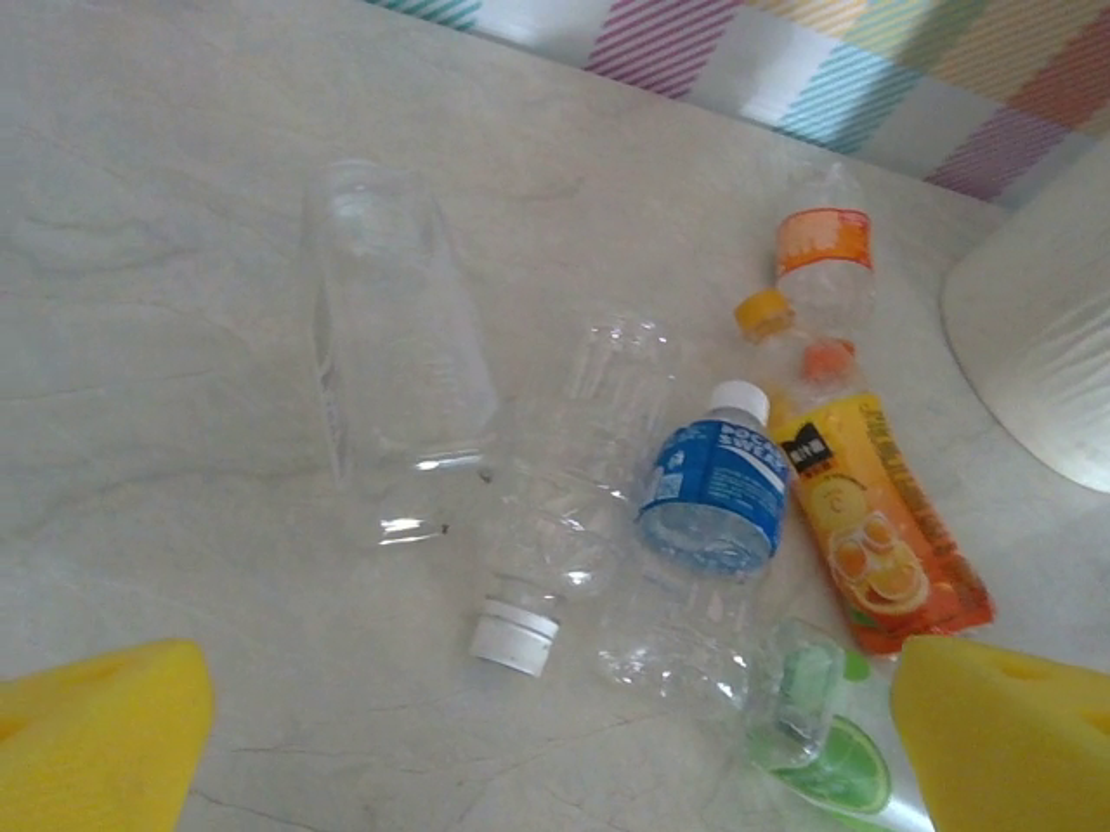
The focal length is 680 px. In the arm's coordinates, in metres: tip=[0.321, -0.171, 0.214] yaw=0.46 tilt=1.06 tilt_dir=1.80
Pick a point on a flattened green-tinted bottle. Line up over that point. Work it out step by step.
Flattened green-tinted bottle: pixel (807, 720)
Spot straight below the gripper: (347, 777)
Error right in the picture ≈ 0.164 m
Error up in the picture ≈ 0.019 m
Picture right, in the arm's axes = (cos(yaw), sin(yaw)) = (cos(0.46), sin(0.46)) = (0.896, 0.444)
Picture up, in the arm's axes = (-sin(yaw), cos(yaw)) = (-0.444, 0.896)
Move = error right * picture right + error up * picture up = 0.164 * (0.896, 0.444) + 0.019 * (-0.444, 0.896) = (0.139, 0.090) m
Target = tip + move = (0.321, -0.171) + (0.139, 0.090) = (0.460, -0.081) m
Length of the move = sqrt(0.139^2 + 0.090^2) = 0.166 m
Already lined up (within 0.02 m)? 0.166 >= 0.02, so no
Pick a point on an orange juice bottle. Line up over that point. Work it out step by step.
Orange juice bottle: pixel (876, 538)
Spot straight below the gripper: (347, 777)
Error right in the picture ≈ 0.226 m
Error up in the picture ≈ 0.102 m
Picture right, in the arm's axes = (cos(yaw), sin(yaw)) = (cos(0.46), sin(0.46)) = (0.896, 0.444)
Picture up, in the arm's axes = (-sin(yaw), cos(yaw)) = (-0.444, 0.896)
Move = error right * picture right + error up * picture up = 0.226 * (0.896, 0.444) + 0.102 * (-0.444, 0.896) = (0.157, 0.192) m
Target = tip + move = (0.321, -0.171) + (0.157, 0.192) = (0.478, 0.021) m
Length of the move = sqrt(0.157^2 + 0.192^2) = 0.248 m
Already lined up (within 0.02 m)? 0.248 >= 0.02, so no
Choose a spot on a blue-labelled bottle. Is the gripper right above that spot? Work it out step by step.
Blue-labelled bottle: pixel (711, 494)
Spot straight below the gripper: (347, 777)
Error right in the picture ≈ 0.127 m
Error up in the picture ≈ 0.106 m
Picture right, in the arm's axes = (cos(yaw), sin(yaw)) = (cos(0.46), sin(0.46)) = (0.896, 0.444)
Picture up, in the arm's axes = (-sin(yaw), cos(yaw)) = (-0.444, 0.896)
Move = error right * picture right + error up * picture up = 0.127 * (0.896, 0.444) + 0.106 * (-0.444, 0.896) = (0.067, 0.151) m
Target = tip + move = (0.321, -0.171) + (0.067, 0.151) = (0.388, -0.020) m
Length of the move = sqrt(0.067^2 + 0.151^2) = 0.165 m
Lined up (within 0.02 m)? 0.165 >= 0.02, so no
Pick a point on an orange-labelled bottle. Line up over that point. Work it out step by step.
Orange-labelled bottle: pixel (821, 260)
Spot straight below the gripper: (347, 777)
Error right in the picture ≈ 0.241 m
Error up in the picture ≈ 0.288 m
Picture right, in the arm's axes = (cos(yaw), sin(yaw)) = (cos(0.46), sin(0.46)) = (0.896, 0.444)
Picture up, in the arm's axes = (-sin(yaw), cos(yaw)) = (-0.444, 0.896)
Move = error right * picture right + error up * picture up = 0.241 * (0.896, 0.444) + 0.288 * (-0.444, 0.896) = (0.088, 0.365) m
Target = tip + move = (0.321, -0.171) + (0.088, 0.365) = (0.409, 0.194) m
Length of the move = sqrt(0.088^2 + 0.365^2) = 0.375 m
Already lined up (within 0.02 m)? 0.375 >= 0.02, so no
